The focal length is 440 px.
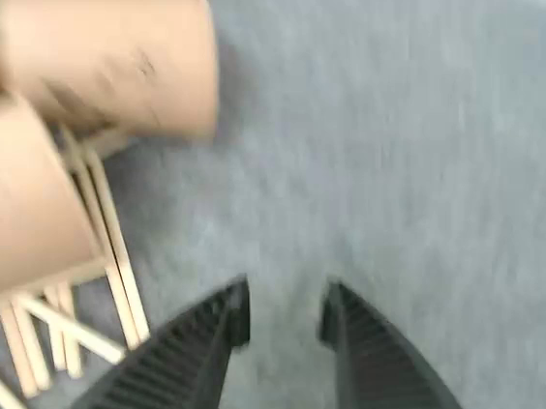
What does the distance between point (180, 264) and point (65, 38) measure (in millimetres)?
115

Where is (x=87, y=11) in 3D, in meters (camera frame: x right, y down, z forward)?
(-0.080, -0.084, 0.194)

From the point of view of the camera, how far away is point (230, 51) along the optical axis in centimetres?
28.9

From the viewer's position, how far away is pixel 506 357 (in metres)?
0.25

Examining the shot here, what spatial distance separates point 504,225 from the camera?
291mm

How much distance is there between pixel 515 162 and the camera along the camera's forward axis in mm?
316

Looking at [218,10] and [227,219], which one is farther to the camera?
[218,10]

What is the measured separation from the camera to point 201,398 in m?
0.09

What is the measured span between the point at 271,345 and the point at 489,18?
33.4 cm

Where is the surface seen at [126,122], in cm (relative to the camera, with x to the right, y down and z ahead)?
(-7.1, -4.0, 21.5)

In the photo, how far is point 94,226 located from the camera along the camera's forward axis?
218mm

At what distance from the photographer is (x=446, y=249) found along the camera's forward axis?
272mm

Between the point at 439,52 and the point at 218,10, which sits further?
the point at 439,52

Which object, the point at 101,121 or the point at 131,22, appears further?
the point at 101,121

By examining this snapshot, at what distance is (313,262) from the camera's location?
0.806 ft

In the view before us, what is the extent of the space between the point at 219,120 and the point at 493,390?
0.733ft

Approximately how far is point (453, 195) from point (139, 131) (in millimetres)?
202

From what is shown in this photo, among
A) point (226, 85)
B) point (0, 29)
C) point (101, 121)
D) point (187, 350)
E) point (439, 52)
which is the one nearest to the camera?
point (187, 350)

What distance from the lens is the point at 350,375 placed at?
8.8cm

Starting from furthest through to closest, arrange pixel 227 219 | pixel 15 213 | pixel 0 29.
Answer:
pixel 227 219
pixel 0 29
pixel 15 213

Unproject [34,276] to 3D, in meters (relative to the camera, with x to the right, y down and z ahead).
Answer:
(-0.094, 0.028, 0.174)

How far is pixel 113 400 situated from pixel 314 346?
0.523 feet

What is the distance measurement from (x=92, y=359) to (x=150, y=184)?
92 mm
